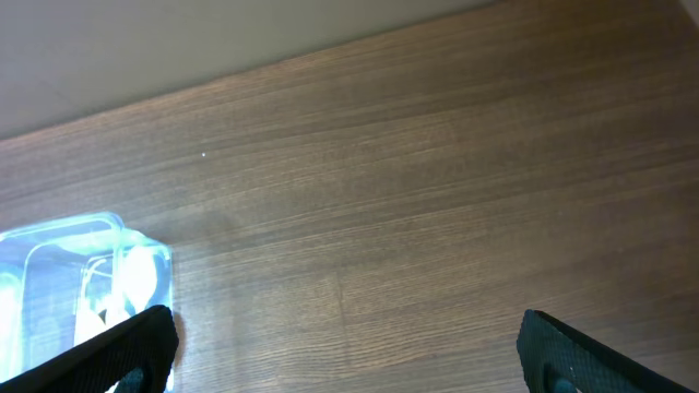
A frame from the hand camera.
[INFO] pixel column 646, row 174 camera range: 0.373 m
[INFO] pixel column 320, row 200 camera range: 0.405 m
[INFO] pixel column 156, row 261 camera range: 0.390 m
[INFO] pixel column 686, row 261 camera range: 0.343 m
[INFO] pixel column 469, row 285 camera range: 0.359 m
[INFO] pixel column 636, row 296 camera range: 0.339 m
